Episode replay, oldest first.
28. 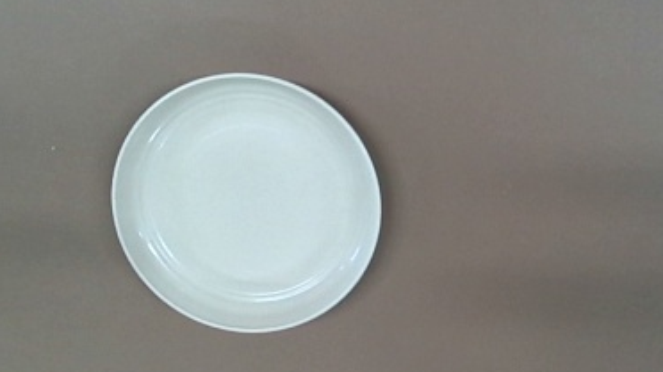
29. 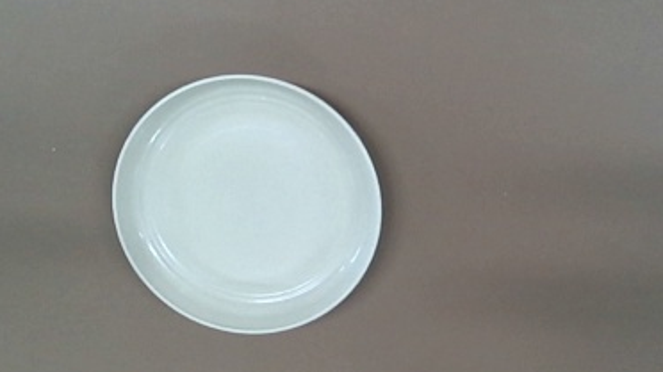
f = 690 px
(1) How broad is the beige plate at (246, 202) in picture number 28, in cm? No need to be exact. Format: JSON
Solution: {"answer_cm": 20}
